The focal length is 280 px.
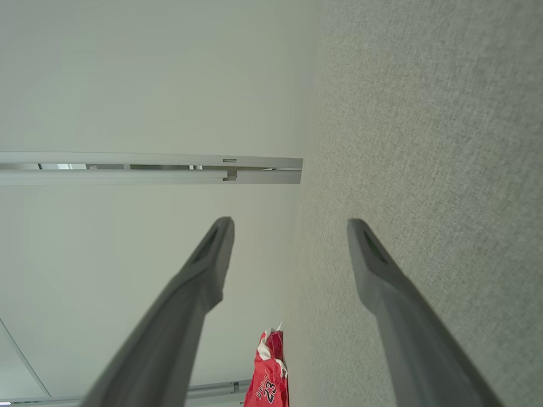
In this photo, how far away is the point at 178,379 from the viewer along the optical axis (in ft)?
0.207

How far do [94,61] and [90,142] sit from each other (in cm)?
18.8

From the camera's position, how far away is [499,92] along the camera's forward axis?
11.0cm

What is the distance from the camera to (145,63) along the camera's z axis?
2.058 feet

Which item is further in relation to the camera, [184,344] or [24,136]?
[24,136]

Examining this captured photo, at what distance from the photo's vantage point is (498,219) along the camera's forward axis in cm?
11.3

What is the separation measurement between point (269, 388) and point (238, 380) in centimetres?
74.8

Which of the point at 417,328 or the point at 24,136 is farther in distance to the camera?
the point at 24,136

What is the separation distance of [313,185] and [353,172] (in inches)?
4.68

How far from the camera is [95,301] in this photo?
924 mm

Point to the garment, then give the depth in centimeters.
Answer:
[269, 376], 60.4 centimeters

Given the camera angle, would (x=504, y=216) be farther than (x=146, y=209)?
No

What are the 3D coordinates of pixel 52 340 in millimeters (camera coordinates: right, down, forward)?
(-768, 484, 986)

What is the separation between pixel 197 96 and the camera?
67.1 cm

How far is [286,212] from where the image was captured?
2.785 feet

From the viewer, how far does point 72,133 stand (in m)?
0.681

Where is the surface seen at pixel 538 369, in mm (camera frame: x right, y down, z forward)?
(102, 63, 99)

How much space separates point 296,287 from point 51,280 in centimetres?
83.8
